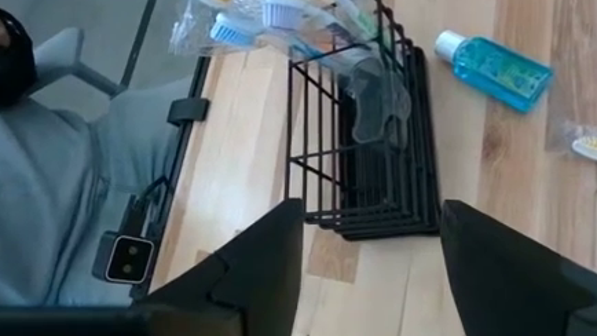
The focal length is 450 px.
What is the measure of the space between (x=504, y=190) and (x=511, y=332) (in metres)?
0.27

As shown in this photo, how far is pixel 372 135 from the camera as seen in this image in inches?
11.01

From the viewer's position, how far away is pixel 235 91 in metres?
0.49

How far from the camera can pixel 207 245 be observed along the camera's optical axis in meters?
0.45

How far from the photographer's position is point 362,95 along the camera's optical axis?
295 millimetres

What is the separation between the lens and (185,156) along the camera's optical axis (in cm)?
50.6

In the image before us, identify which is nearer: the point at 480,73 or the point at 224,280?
the point at 224,280

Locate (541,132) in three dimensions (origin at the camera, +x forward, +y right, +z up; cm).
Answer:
(30.6, 17.5, 2.5)

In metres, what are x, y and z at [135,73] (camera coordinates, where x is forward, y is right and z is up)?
(2.115, -0.758, 0.444)

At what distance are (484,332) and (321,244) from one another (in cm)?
30.4

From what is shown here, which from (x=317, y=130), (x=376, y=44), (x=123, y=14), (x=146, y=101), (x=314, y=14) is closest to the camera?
(x=314, y=14)

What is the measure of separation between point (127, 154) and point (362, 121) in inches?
26.09

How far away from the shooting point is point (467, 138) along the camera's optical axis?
1.100 ft

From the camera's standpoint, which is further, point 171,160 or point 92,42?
point 92,42

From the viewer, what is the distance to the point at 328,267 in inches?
14.70

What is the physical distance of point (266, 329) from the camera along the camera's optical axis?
0.07 m

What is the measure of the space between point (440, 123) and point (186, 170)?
0.28m

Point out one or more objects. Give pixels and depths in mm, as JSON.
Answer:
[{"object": "toothbrushing station", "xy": [358, 132], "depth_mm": 293}]
